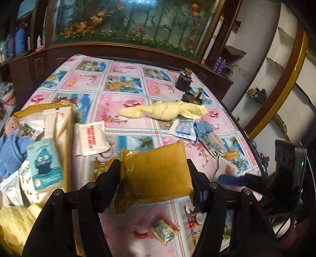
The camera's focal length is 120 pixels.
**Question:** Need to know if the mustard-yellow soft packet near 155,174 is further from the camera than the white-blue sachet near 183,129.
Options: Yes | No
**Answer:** No

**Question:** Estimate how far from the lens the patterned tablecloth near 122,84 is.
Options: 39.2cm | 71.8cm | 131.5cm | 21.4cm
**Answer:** 39.2cm

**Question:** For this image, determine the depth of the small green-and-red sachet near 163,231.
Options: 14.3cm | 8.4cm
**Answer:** 14.3cm

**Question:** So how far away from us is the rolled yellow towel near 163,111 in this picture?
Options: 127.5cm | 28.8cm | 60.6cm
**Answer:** 28.8cm

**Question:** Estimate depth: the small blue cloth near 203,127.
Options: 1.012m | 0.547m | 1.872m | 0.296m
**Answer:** 0.296m

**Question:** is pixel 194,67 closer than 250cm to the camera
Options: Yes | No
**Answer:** Yes

